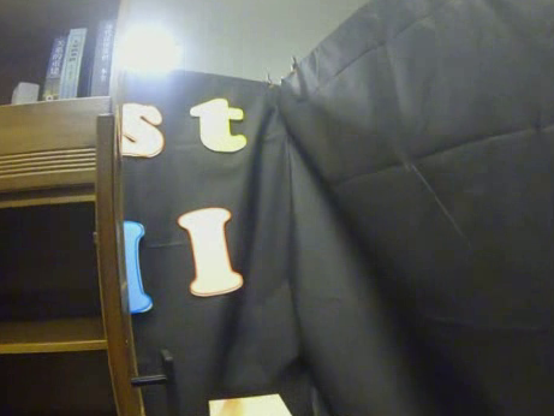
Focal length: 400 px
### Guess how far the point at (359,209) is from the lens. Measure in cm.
99.9 centimetres.

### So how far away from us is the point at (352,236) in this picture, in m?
1.056 metres.

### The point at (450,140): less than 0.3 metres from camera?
No.

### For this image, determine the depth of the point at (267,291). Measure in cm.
131.4 centimetres.

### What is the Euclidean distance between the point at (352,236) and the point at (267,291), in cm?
43.0 centimetres.

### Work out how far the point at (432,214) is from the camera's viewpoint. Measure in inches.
29.3 inches.

